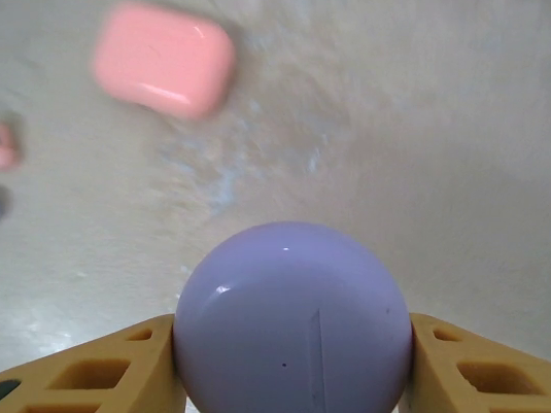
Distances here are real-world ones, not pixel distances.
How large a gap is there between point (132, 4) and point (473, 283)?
0.635 ft

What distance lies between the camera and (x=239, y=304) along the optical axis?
0.077 metres

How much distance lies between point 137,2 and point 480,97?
0.561ft

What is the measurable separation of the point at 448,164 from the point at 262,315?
0.135 meters

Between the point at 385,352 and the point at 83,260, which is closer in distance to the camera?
the point at 385,352

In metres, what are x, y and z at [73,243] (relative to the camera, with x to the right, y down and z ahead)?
(-0.092, 0.017, 0.188)

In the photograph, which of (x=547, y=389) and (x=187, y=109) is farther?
(x=187, y=109)

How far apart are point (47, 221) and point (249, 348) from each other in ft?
0.498

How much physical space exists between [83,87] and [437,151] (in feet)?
0.555

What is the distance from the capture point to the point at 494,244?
6.82 inches

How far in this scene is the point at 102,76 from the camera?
176mm

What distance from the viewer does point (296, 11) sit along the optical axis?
0.191 metres

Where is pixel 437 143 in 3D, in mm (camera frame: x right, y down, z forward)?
(73, -28, 179)

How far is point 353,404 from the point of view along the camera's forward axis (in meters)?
0.078

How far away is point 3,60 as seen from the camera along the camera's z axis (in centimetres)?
20.0

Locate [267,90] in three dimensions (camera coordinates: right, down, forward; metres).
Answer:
(-0.004, -0.055, 0.188)

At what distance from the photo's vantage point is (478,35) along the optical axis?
0.183 metres

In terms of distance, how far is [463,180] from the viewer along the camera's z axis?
177mm

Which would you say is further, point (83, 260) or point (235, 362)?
point (83, 260)

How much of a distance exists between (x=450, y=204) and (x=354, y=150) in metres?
0.048

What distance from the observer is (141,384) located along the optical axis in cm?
6.6
